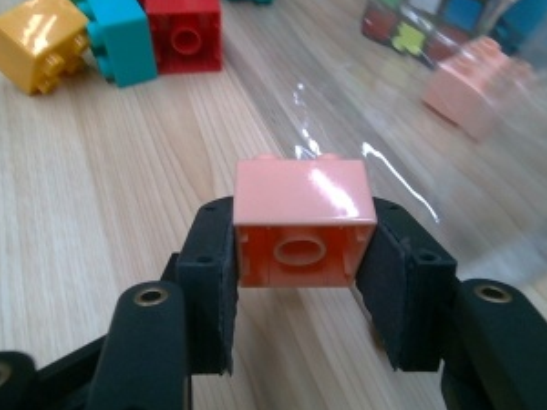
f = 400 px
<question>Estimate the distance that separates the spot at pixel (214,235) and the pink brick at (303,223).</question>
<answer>0.019 meters</answer>
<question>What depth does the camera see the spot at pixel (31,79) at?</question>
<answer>0.161 meters</answer>
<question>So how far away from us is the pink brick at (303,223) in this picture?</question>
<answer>0.083 meters</answer>
